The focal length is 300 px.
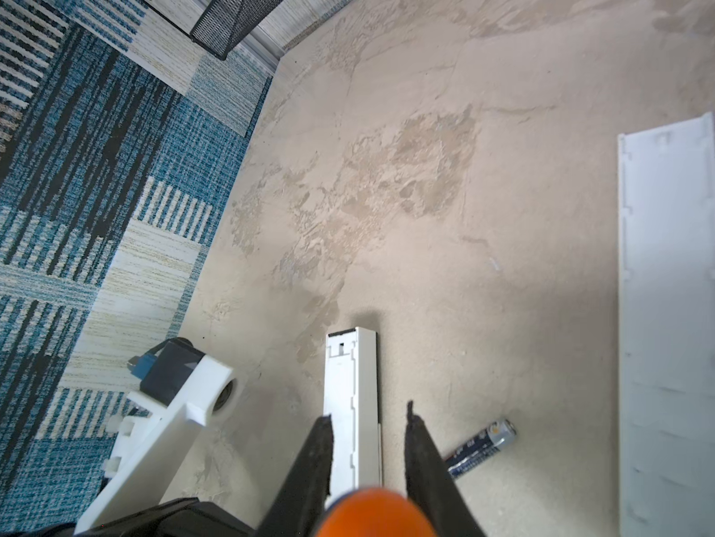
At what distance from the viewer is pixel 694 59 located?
12.6cm

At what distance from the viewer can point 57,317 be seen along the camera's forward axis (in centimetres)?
45.0

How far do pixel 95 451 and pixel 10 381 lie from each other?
0.510 ft

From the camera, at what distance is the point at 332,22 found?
427mm

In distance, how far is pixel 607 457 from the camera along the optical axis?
0.362 feet

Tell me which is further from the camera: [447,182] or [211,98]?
[211,98]

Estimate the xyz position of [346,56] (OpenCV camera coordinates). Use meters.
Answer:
(-0.013, -0.239, 0.362)

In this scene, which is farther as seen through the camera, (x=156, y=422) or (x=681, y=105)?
(x=156, y=422)

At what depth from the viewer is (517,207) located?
0.530ft

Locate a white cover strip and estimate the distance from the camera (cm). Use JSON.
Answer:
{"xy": [673, 325], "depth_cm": 10.7}

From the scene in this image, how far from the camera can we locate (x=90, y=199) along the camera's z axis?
458 millimetres

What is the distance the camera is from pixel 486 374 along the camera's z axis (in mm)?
148

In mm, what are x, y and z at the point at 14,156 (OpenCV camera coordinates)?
(-443, -136, 405)

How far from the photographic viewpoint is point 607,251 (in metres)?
0.128

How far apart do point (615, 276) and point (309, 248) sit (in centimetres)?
23.0

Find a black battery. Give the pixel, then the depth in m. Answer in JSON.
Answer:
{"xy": [483, 448], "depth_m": 0.132}

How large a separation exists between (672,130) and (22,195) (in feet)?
2.119

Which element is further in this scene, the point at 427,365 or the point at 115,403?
the point at 115,403

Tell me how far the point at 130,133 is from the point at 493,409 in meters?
0.595
